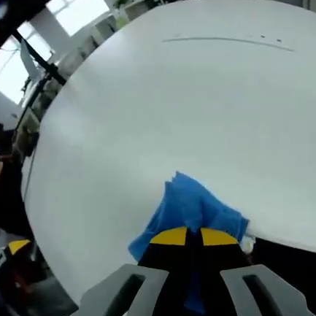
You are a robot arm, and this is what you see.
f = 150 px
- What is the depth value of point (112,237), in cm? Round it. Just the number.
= 17
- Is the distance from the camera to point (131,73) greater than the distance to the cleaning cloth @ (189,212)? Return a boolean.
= True
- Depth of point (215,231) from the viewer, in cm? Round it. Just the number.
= 9
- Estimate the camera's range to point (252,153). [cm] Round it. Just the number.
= 13
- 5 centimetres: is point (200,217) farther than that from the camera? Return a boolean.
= True
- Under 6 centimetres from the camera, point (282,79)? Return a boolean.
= False
